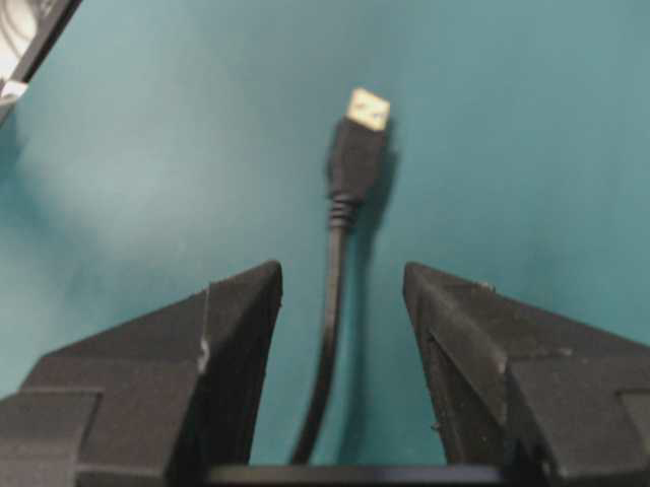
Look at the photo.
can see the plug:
YES
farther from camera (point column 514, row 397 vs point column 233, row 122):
point column 233, row 122
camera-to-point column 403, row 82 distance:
21.8 cm
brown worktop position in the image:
not in frame
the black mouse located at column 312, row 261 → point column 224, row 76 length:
can't see any black mouse
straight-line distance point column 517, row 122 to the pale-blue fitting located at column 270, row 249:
not found
